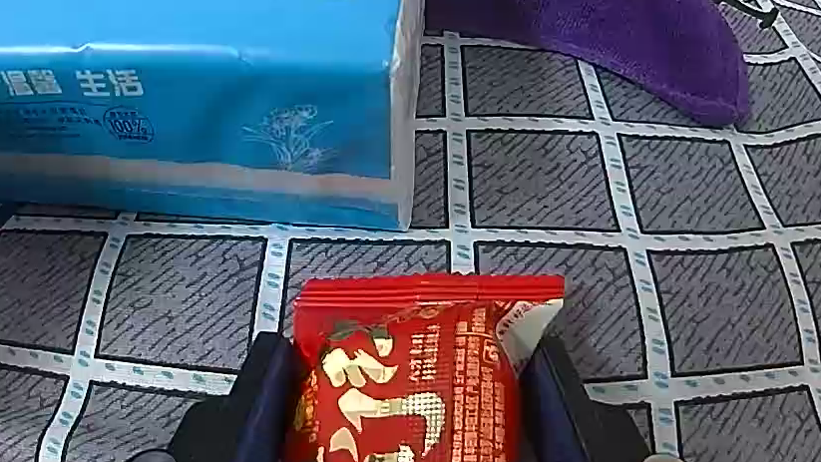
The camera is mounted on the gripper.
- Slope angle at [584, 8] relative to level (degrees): 77°
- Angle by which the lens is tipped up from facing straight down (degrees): 36°
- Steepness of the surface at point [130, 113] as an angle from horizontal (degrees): 88°
